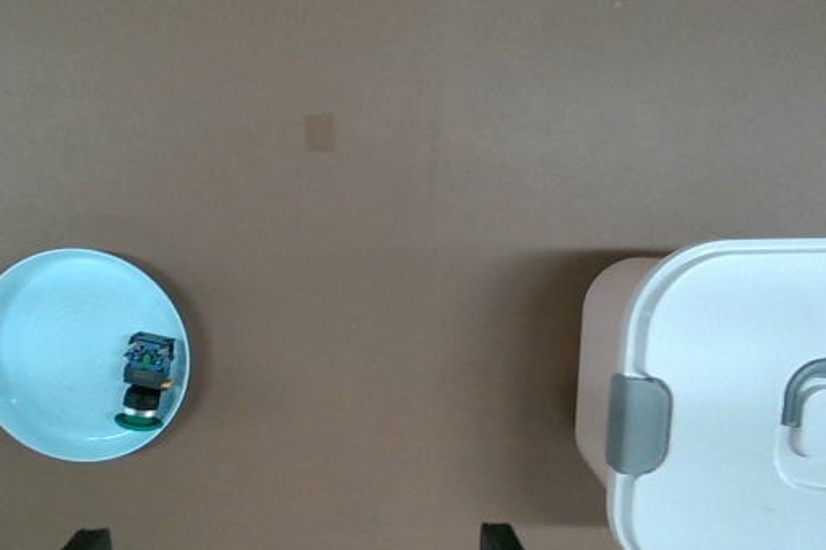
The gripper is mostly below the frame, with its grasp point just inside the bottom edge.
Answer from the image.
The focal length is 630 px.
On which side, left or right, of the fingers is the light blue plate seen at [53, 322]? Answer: left
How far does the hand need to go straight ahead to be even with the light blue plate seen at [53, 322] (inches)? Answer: 14.7 in
